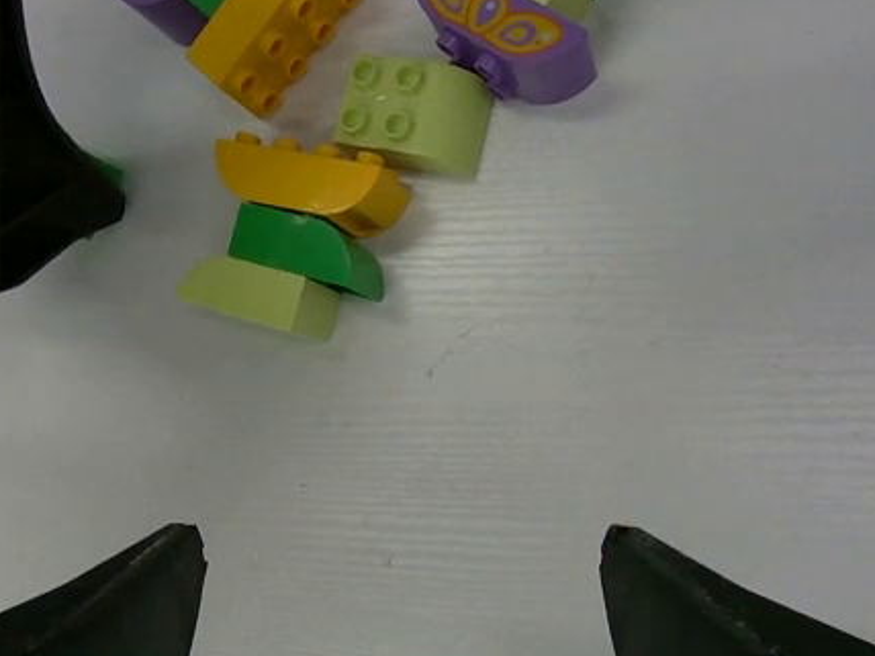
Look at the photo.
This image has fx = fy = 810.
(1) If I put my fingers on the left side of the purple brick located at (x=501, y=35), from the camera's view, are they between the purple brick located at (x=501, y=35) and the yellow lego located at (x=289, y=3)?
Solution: yes
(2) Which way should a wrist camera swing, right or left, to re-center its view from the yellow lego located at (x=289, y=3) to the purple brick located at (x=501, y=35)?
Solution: right
